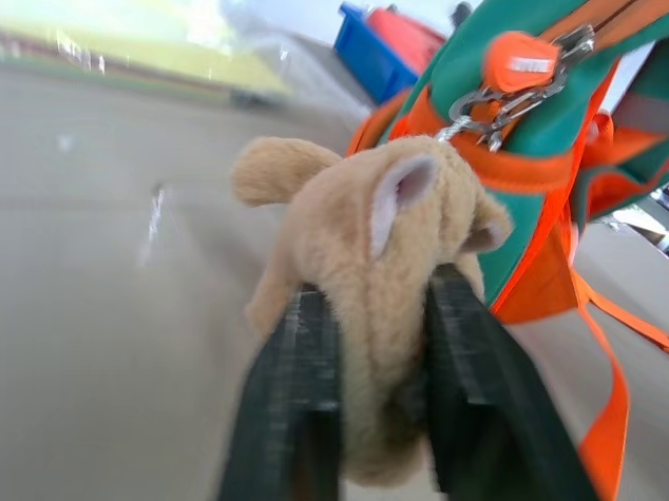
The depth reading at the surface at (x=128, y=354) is 0.15 m.
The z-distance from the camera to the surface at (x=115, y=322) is 0.16 m.
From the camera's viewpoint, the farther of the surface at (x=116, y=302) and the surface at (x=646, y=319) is the surface at (x=646, y=319).
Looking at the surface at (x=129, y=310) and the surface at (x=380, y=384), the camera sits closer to the surface at (x=380, y=384).
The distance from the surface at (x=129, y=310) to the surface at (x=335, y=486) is 0.13 m.
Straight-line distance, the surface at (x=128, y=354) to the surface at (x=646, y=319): 0.49 m.
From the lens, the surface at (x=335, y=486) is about 0.06 m away.
